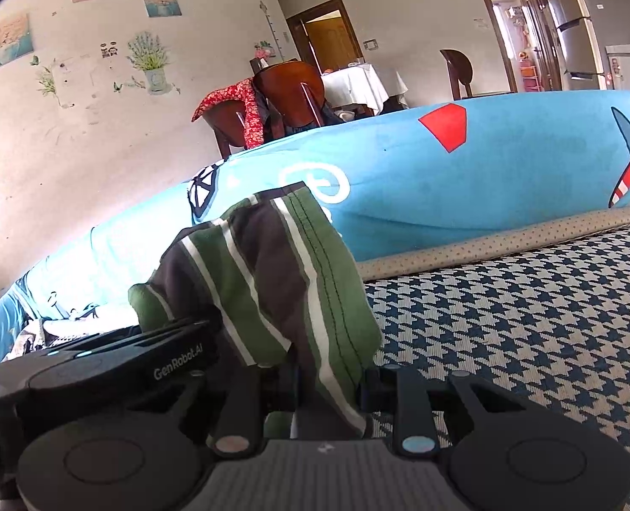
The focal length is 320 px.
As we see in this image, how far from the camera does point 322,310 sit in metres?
0.131

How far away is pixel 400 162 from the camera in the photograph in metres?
0.349

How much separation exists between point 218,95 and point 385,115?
4.393 feet

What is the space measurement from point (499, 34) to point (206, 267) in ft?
13.743

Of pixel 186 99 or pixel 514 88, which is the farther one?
pixel 514 88

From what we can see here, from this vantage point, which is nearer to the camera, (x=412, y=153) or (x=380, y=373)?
(x=380, y=373)

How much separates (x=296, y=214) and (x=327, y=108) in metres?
1.367

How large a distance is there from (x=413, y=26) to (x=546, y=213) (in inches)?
155.80

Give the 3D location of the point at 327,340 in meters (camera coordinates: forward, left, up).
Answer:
(0.120, -0.005, -0.033)

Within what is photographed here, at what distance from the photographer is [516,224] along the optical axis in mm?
326

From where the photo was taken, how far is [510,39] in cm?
292.4

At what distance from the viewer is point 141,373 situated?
9.0cm

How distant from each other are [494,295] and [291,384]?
0.252m

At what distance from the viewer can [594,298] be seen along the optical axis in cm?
20.5

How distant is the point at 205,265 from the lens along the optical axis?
0.184 meters

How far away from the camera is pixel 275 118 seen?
1454 millimetres

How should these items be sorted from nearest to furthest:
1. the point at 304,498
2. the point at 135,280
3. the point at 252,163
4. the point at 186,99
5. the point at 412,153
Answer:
the point at 304,498
the point at 412,153
the point at 252,163
the point at 135,280
the point at 186,99

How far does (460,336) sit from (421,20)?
4.134 metres

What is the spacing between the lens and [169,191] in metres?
0.448

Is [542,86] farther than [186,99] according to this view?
Yes

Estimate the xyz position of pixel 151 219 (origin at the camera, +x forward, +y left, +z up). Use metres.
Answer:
(0.453, 0.260, 0.061)

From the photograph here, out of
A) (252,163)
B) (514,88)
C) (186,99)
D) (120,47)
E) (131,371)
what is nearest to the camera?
(131,371)

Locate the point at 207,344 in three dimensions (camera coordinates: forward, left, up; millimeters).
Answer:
(136, 50, -40)
